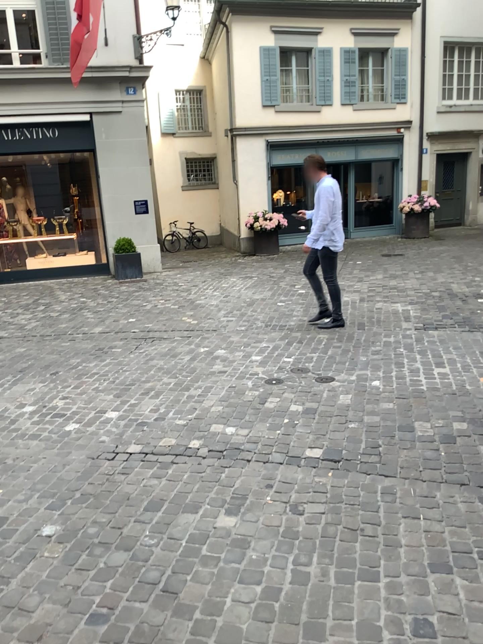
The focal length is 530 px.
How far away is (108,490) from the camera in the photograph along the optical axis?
3.00m

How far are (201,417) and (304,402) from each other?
787 mm

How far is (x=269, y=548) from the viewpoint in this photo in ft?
7.95

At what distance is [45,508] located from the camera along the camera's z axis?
9.36ft

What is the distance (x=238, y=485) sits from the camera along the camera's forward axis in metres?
2.99

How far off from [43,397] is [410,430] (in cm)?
292

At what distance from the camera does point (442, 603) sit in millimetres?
2051

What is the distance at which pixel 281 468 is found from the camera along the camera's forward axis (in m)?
3.16

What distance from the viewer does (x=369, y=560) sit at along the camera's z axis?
230 centimetres

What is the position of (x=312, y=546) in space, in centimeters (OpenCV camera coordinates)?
(33, 105, 243)

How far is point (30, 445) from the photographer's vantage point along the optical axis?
3623 mm

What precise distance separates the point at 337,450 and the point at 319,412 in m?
0.55

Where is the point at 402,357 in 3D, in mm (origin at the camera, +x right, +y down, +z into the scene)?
(1465, 382, 4816)

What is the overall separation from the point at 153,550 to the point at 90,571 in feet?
0.93

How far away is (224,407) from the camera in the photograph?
4.05 metres

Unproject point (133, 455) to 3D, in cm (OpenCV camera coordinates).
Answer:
(-68, 90, 340)

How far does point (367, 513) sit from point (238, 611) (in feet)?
2.89

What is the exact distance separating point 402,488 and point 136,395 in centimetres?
232
